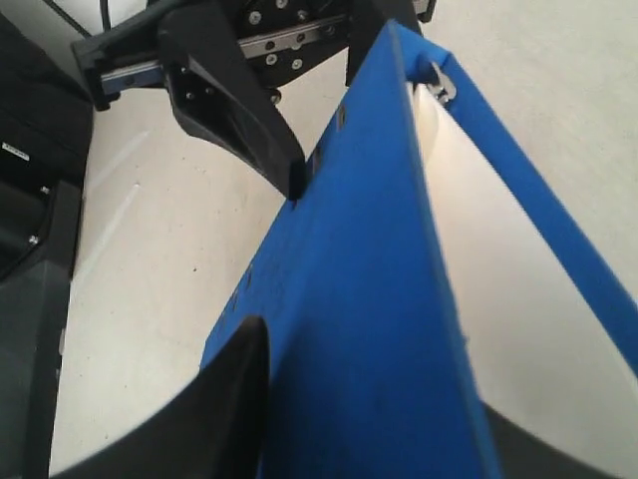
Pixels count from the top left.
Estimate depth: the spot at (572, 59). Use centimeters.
~23.0cm
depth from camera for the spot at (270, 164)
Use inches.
~5.9in
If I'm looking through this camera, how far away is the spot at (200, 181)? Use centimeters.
~38.7cm
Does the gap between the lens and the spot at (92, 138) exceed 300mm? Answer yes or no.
yes
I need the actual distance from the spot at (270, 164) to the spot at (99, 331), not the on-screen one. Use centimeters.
~28.5cm
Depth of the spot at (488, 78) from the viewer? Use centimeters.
~25.6cm
